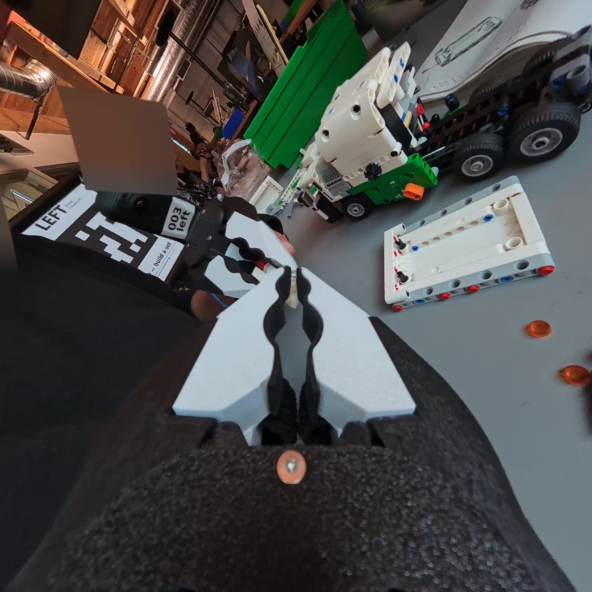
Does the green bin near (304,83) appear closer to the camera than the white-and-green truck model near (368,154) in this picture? no
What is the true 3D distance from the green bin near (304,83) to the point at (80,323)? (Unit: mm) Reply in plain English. Between the green bin near (304,83) and the point at (80,323), the distance is 558 mm.
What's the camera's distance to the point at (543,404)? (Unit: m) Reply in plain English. Looking through the camera, the point at (543,404) is about 0.111 m away.
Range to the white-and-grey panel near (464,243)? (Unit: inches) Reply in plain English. The white-and-grey panel near (464,243) sits 6.7 in from the camera.
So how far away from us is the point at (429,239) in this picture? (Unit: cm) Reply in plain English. The distance between the lens and the point at (429,239) is 18.8 cm.
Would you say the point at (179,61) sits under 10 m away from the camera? yes
